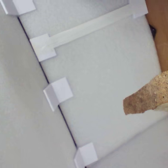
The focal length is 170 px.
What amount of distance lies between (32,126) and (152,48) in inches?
22.03

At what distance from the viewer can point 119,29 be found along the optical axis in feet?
2.198

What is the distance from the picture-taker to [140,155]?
644 mm

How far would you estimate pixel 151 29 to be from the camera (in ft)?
2.367

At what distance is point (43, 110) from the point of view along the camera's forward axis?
535 millimetres

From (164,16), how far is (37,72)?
0.497 metres

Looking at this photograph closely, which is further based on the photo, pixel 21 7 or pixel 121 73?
pixel 121 73

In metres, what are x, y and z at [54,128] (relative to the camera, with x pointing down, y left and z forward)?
(0.149, 0.098, 0.566)

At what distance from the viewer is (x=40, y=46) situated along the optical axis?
575 millimetres

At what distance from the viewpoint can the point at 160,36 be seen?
2.320 feet

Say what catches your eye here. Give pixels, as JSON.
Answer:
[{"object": "bread", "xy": [161, 93]}]

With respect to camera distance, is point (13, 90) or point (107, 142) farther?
point (107, 142)

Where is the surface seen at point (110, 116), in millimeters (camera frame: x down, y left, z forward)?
(129, -106, 690)

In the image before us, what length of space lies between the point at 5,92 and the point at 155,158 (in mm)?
535

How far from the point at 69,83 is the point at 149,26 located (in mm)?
406

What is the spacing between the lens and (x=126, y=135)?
0.722 m

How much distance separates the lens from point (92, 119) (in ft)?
2.192

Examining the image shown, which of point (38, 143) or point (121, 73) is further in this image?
point (121, 73)
